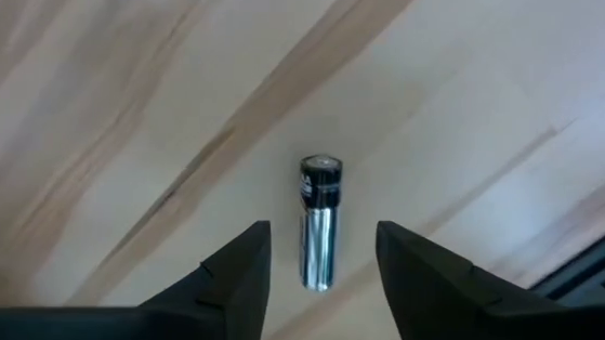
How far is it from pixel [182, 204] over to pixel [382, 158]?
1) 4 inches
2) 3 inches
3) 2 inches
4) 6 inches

2) 3 inches

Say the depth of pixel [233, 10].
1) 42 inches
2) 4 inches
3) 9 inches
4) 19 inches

2) 4 inches

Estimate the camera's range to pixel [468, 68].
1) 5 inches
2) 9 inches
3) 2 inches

1) 5 inches

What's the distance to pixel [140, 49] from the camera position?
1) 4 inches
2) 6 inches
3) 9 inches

1) 4 inches

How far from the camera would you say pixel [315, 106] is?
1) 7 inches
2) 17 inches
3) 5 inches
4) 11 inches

3) 5 inches

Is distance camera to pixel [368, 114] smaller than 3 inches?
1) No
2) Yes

1) No

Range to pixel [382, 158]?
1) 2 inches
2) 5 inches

2) 5 inches

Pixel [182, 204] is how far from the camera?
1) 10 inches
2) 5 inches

2) 5 inches

